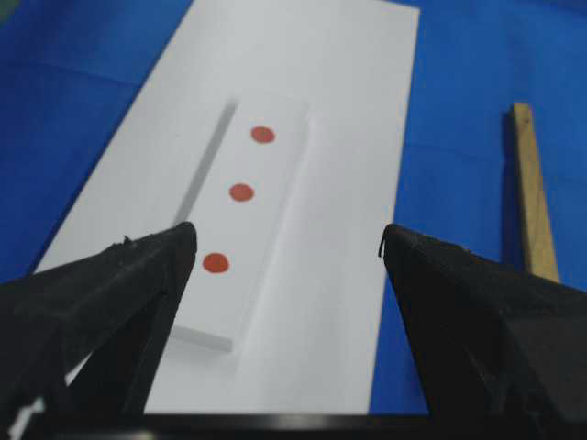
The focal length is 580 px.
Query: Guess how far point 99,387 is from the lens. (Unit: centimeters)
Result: 12.6 centimeters from the camera.
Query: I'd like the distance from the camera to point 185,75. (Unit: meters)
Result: About 0.517 meters.
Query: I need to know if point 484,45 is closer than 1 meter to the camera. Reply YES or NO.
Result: YES
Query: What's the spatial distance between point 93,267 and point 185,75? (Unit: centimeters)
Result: 42.2 centimeters
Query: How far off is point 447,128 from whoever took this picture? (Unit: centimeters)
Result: Close to 51.5 centimeters.
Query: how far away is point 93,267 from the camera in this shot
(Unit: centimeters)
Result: Its depth is about 12.0 centimeters.
